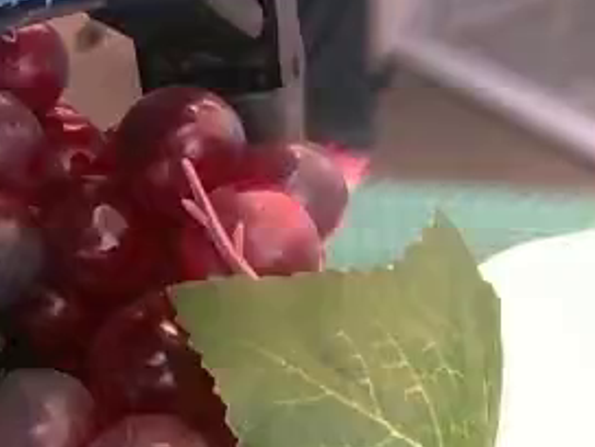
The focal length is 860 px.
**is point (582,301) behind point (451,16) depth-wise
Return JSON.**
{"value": false}

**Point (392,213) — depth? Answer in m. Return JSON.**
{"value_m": 0.40}

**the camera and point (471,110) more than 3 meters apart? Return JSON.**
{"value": false}

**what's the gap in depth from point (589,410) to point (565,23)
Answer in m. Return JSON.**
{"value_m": 1.54}

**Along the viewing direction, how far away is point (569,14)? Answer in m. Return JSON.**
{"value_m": 1.83}

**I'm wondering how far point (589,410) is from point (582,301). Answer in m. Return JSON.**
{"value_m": 0.04}

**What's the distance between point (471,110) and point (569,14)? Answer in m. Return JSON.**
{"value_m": 0.34}

